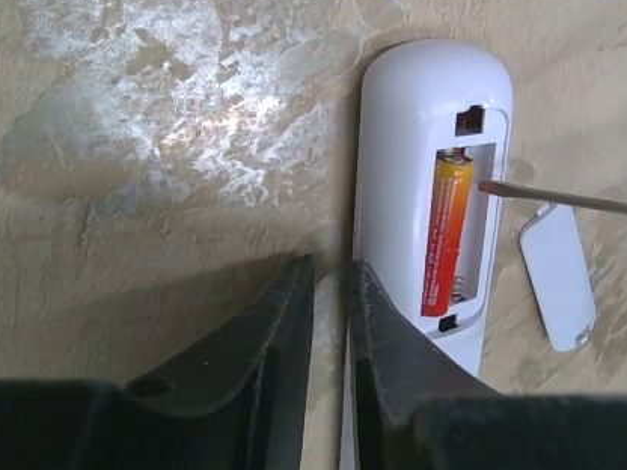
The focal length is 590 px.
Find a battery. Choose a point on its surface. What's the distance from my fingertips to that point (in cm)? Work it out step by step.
Where the fingertips would meet: at (329, 273), depth ≈ 14.8 cm
Battery: at (454, 170), depth ≈ 14.5 cm
Ahead = object depth − fingertip depth = 14.5 − 14.8 = -0.3 cm
Right of the fingertips ≈ 3.1 cm
Down from the fingertips ≈ -2.6 cm
Distance = √(ahead² + right² + down²) = √((-0.3)² + 3.1² + (-2.6)²) = 4.1 cm
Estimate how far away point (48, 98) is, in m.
0.107
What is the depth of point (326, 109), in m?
0.144
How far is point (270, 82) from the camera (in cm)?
13.3
